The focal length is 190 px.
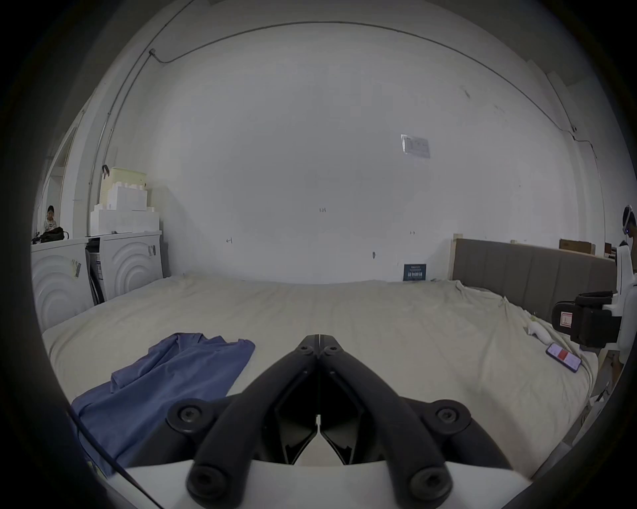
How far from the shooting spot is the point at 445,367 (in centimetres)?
34.4

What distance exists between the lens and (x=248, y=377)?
0.341 metres

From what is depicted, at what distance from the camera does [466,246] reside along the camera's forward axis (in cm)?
94.0

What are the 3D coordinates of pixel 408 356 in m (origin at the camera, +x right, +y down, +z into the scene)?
(0.238, 0.270, 0.420)

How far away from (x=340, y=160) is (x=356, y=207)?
12.89 inches

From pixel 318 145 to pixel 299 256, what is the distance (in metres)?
0.750

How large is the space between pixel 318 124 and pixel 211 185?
2.858 ft

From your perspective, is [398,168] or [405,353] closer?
[405,353]

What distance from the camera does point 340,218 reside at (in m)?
1.166

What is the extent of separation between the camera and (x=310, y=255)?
1.200 meters

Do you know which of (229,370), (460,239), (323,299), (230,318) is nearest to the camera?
(229,370)

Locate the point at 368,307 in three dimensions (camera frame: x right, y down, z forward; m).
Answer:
(0.208, 0.220, 0.757)

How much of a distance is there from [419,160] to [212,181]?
4.848ft

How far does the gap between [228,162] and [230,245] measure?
59.6cm

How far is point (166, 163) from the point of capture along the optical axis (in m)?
1.142

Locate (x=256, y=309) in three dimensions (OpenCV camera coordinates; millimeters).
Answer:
(-252, 218, 710)

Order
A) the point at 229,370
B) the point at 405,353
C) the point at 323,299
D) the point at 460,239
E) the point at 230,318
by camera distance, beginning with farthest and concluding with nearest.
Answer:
the point at 460,239 > the point at 323,299 > the point at 230,318 > the point at 405,353 > the point at 229,370

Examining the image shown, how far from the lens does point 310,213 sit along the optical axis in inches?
45.99

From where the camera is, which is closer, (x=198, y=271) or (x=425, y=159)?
(x=425, y=159)

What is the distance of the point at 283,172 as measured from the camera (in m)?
1.138

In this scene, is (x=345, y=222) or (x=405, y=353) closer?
(x=405, y=353)

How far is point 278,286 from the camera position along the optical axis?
1061mm

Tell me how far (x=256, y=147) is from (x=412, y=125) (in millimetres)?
1141
